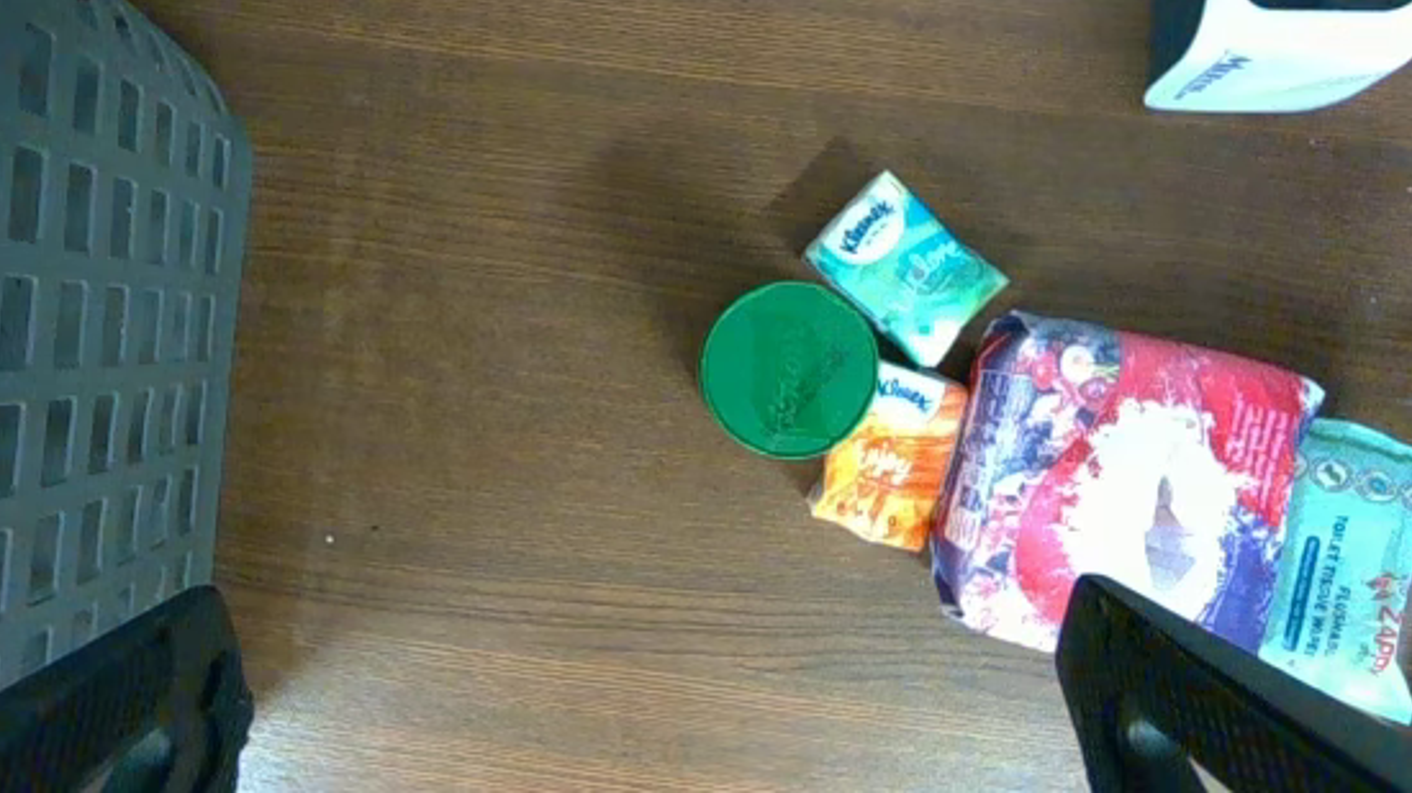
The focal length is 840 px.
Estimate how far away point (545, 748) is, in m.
0.391
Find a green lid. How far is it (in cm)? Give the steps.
Location: (792, 358)
Opposite edges: (727, 431), (850, 308)
Span in the image = √((850 − 727)² + (431 − 308)²) = 174 px
Real span ≈ 6.5 cm
Depth = focal length × real span / span in the image = 840 × 6.5 / 174 = 31.4 cm
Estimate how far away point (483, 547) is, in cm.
39.4
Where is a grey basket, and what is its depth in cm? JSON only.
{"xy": [44, 155], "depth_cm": 25.0}
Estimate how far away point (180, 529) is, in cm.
36.2
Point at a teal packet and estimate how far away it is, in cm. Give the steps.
Location: (889, 255)
Opposite edges: (842, 210), (964, 324)
Span in the image = √((964 − 842)² + (324 − 210)²) = 167 px
Real span ≈ 7.2 cm
Depth = focal length × real span / span in the image = 840 × 7.2 / 167 = 36.2 cm
